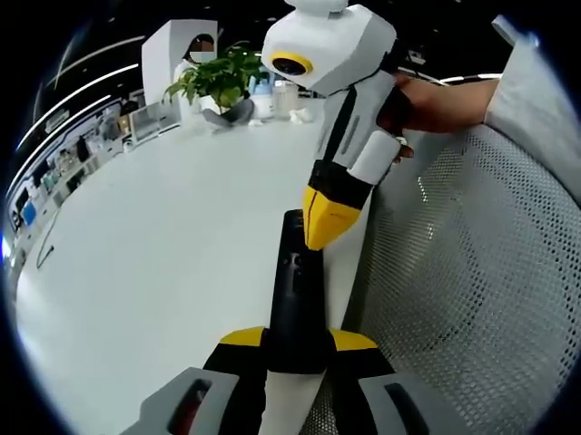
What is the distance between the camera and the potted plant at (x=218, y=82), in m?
0.435
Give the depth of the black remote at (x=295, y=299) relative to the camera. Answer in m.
0.122
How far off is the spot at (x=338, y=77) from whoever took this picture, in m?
0.087
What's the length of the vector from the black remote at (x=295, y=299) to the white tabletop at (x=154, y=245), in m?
0.180
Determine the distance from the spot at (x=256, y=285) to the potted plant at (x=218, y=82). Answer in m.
0.657
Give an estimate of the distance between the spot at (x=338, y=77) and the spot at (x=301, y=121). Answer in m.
0.502
